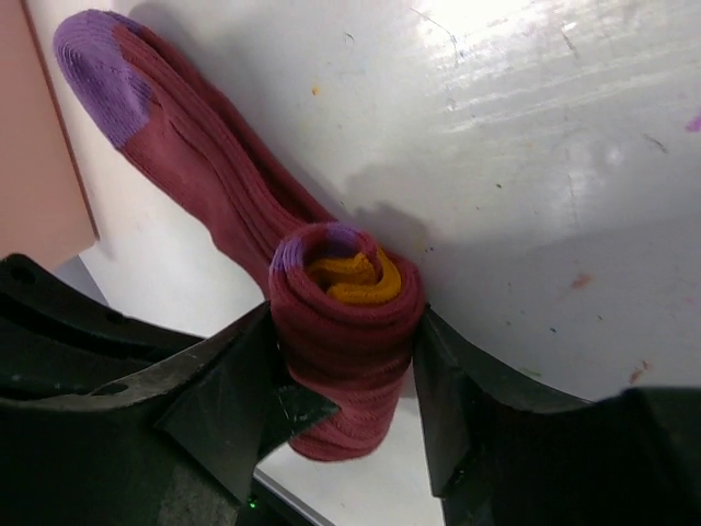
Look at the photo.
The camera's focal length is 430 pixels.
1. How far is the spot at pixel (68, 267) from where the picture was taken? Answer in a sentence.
The distance from the camera to the spot at pixel (68, 267) is 0.562 m.
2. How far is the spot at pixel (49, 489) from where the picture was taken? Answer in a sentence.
The distance from the camera to the spot at pixel (49, 489) is 0.046 m.
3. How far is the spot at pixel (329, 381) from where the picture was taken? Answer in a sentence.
The distance from the camera to the spot at pixel (329, 381) is 0.132 m.
